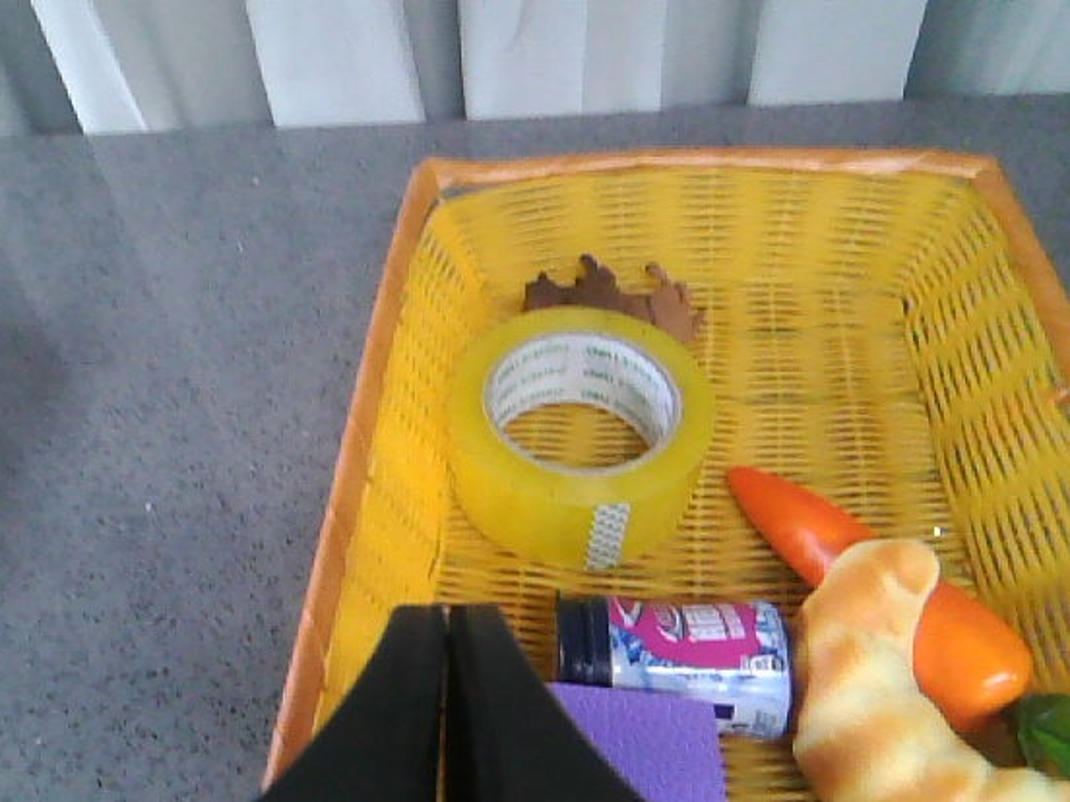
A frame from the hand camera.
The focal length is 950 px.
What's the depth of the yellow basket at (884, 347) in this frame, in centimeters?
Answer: Roughly 46.5 cm.
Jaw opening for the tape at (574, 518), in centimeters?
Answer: Roughly 10.4 cm.
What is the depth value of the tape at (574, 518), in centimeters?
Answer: Roughly 37.4 cm.
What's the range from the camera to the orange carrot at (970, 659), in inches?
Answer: Roughly 13.0 in.
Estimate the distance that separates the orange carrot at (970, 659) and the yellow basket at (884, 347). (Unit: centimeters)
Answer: Roughly 18.4 cm.
